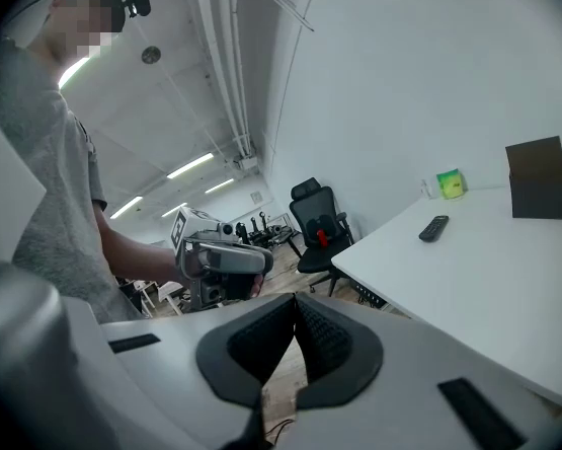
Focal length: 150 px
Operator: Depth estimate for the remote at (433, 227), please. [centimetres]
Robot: 30.4
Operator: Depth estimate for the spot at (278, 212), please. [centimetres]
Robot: 491.3
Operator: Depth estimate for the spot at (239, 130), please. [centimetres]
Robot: 278.1
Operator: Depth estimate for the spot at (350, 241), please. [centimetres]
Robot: 136.0
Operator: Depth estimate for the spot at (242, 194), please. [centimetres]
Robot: 487.8
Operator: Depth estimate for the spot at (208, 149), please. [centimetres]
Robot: 392.9
